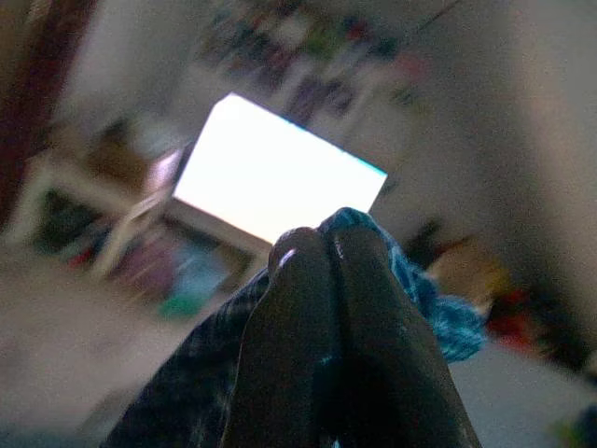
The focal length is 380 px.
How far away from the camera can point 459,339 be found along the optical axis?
109 millimetres

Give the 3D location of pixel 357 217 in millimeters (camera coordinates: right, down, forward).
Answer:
(15, -2, 103)

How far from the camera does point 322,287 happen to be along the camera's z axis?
0.069 meters

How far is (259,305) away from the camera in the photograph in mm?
69

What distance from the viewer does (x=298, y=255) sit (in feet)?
0.260

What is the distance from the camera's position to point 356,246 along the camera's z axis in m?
0.083

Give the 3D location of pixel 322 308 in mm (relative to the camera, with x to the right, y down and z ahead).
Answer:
(3, 14, 64)

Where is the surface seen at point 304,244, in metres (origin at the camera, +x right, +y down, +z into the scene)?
(0.001, 0.005, 0.085)

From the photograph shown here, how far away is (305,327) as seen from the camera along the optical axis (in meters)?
0.060

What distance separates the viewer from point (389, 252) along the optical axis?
9.0 cm

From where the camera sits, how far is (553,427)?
942 millimetres

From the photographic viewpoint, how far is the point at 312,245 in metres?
0.085
